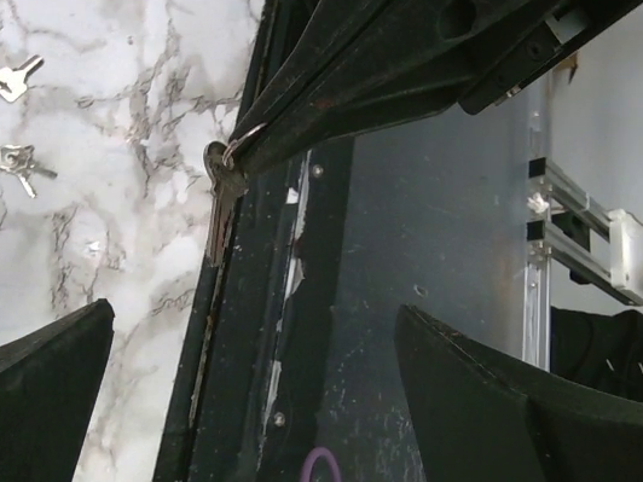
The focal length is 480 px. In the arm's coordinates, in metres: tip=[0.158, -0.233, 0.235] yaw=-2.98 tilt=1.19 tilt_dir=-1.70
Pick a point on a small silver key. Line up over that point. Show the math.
Small silver key: pixel (10, 82)
Spot straight below the gripper: (76, 343)
Offset right in the picture ≈ -0.061 m
Offset up in the picture ≈ 0.172 m
Picture right, in the arm's axes = (cos(yaw), sin(yaw)) = (cos(-2.98), sin(-2.98)) = (-0.987, -0.161)
Picture up, in the arm's axes = (-sin(yaw), cos(yaw)) = (0.161, -0.987)
Move = offset right × picture right + offset up × picture up = -0.061 × (-0.987, -0.161) + 0.172 × (0.161, -0.987) = (0.088, -0.160) m
Target = tip + move = (0.158, -0.233) + (0.088, -0.160) = (0.246, -0.393) m
Distance to move = √(0.088² + (-0.160)²) = 0.183 m
Lined up to begin with (within 0.02 m)? 0.183 ≥ 0.02, so no
